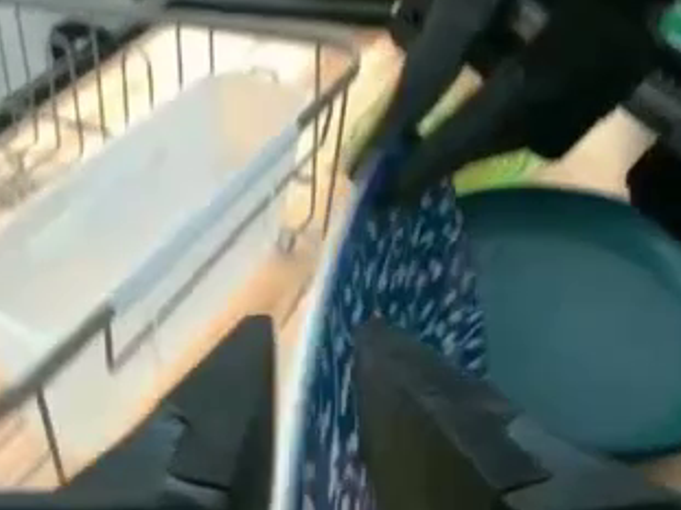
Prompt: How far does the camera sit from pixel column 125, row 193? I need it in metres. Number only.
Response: 0.337

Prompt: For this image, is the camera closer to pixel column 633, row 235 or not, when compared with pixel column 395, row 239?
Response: no

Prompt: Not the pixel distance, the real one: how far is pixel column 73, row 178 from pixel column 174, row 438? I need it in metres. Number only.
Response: 0.268

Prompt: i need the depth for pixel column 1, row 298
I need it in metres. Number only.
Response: 0.270

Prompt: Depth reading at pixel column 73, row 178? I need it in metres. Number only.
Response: 0.307

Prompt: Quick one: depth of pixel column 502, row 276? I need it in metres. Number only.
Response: 0.446

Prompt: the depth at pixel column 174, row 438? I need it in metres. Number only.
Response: 0.066

